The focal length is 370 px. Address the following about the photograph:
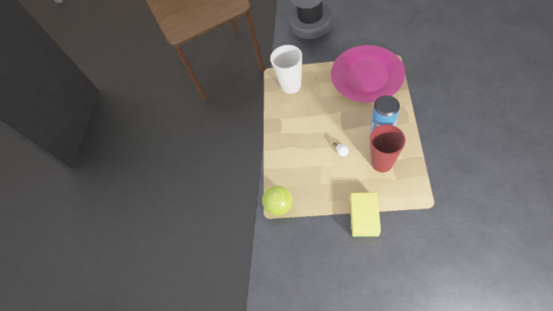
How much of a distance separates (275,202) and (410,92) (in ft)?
1.491

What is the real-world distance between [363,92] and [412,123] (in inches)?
5.83

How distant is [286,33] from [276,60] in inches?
7.69

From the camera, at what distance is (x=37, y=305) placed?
5.722ft

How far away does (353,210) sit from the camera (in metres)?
0.770

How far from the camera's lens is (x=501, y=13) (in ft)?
3.311

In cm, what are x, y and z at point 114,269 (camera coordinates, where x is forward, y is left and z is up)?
(177.0, 76.0, -53.7)

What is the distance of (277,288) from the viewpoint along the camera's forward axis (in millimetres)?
758

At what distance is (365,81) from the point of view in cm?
96.1

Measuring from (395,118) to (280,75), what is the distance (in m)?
0.301

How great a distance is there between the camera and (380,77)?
0.961 meters

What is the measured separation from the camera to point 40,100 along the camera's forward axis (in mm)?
1868

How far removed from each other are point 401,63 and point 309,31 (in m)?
0.270

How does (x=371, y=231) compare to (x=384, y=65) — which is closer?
(x=371, y=231)

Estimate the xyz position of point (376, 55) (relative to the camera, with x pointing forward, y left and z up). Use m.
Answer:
(0.989, -0.268, 0.267)

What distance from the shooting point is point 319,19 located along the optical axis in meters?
1.043

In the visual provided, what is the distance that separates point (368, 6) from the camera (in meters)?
1.093

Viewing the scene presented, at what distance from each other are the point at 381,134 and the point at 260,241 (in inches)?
13.80

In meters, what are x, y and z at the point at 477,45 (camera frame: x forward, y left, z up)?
(0.970, -0.533, 0.292)
